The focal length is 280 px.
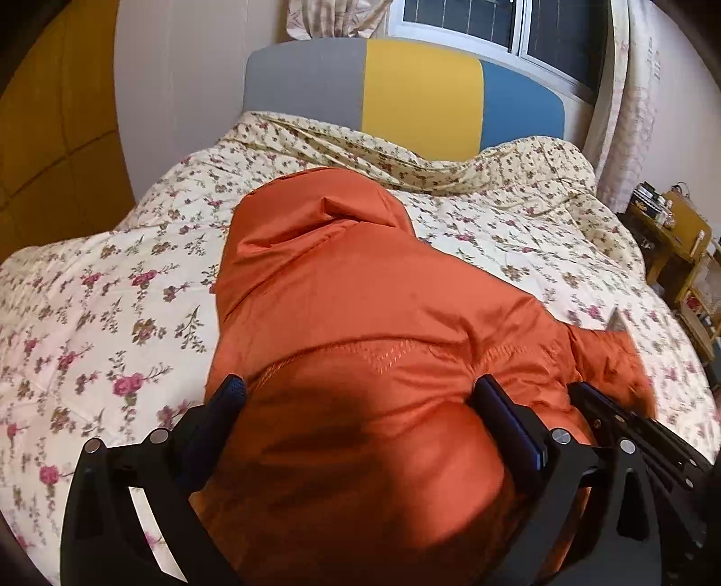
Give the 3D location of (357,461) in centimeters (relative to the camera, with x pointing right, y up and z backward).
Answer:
(-0.1, -4.8, -7.4)

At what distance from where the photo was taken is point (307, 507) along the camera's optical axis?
67 mm

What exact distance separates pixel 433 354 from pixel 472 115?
889mm

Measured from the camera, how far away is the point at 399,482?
6.8cm

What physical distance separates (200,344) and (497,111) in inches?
38.43

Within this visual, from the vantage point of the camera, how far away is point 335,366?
0.09 meters

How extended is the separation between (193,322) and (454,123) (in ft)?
2.79

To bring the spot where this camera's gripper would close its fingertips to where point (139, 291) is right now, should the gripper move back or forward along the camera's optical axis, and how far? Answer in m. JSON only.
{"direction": "forward", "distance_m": 0.079}

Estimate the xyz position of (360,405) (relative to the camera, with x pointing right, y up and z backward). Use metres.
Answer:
(0.000, -0.032, -0.082)

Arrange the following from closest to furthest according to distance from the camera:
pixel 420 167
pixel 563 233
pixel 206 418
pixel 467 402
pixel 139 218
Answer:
pixel 206 418, pixel 467 402, pixel 139 218, pixel 563 233, pixel 420 167

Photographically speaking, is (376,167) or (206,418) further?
(376,167)

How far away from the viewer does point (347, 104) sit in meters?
0.67

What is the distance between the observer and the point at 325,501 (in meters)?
0.07

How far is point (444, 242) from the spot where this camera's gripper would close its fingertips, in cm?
21.5

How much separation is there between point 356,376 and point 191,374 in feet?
0.48

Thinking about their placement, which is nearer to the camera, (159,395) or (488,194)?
(159,395)

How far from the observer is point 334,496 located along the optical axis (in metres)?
0.07

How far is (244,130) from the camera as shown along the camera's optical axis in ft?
2.19

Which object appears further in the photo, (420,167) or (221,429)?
(420,167)

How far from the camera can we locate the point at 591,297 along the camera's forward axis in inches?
10.18

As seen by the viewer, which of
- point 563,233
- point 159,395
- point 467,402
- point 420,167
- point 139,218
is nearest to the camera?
point 467,402

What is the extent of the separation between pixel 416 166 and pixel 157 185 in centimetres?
67.9

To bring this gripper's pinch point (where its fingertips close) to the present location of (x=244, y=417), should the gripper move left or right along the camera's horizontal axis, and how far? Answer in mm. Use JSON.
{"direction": "left", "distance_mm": 41}

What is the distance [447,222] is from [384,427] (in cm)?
42.5

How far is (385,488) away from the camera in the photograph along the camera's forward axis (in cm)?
6.7

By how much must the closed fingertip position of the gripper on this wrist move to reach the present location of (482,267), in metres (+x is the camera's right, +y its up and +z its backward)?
(0.128, 0.071, -0.139)

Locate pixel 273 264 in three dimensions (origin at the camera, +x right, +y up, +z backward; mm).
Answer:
(-36, 15, -110)
